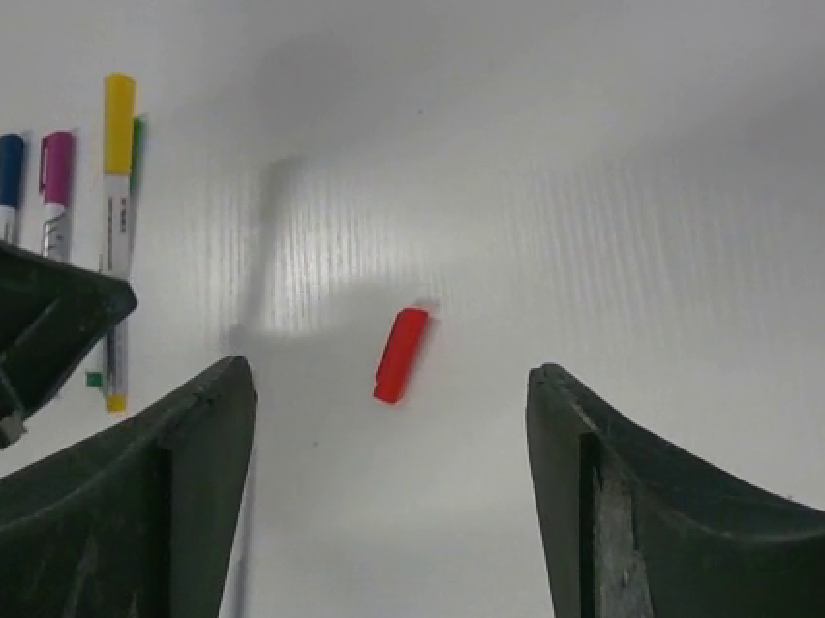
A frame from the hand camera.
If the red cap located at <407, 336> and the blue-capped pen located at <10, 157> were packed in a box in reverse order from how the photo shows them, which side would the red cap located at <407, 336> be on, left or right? Left
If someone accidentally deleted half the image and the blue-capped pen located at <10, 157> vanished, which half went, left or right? Left
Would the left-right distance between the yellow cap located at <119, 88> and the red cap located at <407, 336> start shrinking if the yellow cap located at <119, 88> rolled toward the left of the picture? No
